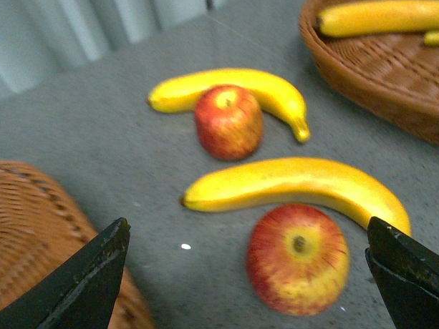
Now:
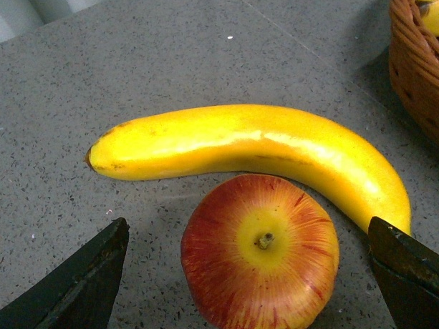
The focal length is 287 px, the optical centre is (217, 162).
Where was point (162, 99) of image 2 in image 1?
hidden
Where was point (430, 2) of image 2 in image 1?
[323, 19]
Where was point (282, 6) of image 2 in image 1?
[255, 31]
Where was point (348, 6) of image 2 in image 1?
[295, 29]
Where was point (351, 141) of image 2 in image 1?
[276, 79]
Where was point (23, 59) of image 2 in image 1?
[106, 67]
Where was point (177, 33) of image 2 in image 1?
[193, 49]
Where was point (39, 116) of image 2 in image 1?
[117, 91]
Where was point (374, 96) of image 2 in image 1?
[304, 71]
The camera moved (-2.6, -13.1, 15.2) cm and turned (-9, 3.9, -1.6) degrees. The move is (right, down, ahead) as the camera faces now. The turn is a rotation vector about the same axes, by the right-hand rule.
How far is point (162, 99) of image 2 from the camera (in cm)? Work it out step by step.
Match in image 1: hidden, so can't triangulate
Depth ≈ 22.6 cm
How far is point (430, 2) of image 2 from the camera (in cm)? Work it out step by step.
Match in image 1: (323, 19)
Lens distortion: small
Without the rotation = (323, 19) rotated by (9, -3.9, 1.6) degrees = (315, -35)
Parallax in x = 315 − 430 = -115 px
Pixels from centre = 315 − 217 = 98 px
Depth = (focal length × move right − pixels from centre × move ahead) / parallax = (287 × (-2.6) − 98 × 15.2) / (-115) = (-746.2 − 1489.6) / (-115) = -2235.8 / (-115) = 19.4 cm
